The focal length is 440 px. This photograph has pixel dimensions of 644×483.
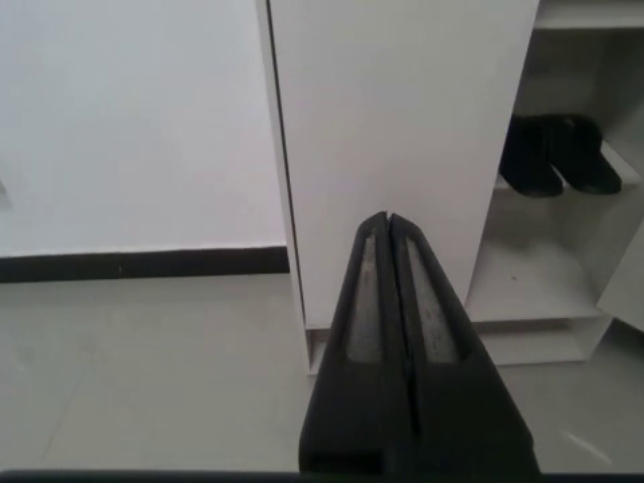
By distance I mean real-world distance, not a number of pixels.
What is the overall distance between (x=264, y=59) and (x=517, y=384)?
691mm

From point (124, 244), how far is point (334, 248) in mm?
565

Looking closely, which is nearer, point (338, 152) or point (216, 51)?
point (338, 152)

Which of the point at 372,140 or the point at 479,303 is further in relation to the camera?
the point at 479,303

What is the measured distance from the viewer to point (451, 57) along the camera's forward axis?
43.3cm

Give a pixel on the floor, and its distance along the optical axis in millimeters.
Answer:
(126, 362), 853 millimeters

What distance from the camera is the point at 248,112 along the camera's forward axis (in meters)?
0.765

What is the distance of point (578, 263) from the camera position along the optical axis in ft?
2.577

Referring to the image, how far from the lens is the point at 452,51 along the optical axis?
0.429m

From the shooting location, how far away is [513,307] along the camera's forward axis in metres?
0.729

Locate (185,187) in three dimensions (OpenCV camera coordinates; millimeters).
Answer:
(-259, -104, 864)

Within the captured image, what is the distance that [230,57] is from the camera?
27.88 inches

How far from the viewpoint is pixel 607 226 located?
69.5cm

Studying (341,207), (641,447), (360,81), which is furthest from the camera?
(641,447)

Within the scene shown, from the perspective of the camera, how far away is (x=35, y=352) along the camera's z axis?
884mm

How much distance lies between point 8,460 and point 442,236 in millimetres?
762

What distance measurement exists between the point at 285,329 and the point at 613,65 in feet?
2.421

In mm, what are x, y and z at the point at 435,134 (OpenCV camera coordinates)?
(127, -119, 487)
